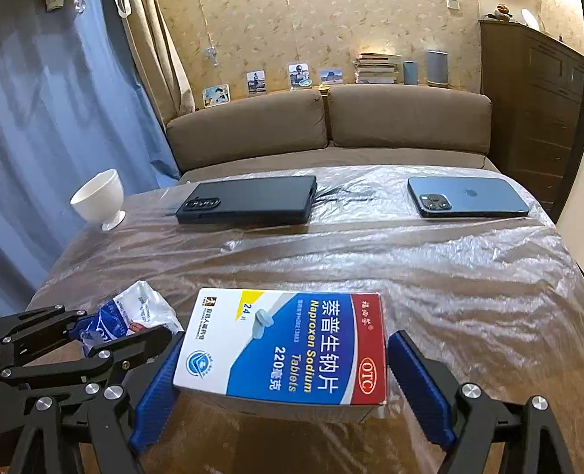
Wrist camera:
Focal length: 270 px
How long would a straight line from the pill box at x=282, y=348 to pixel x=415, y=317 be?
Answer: roughly 0.114 m
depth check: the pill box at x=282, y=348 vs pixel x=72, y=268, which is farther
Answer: pixel x=72, y=268
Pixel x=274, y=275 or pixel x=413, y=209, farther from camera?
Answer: pixel x=413, y=209
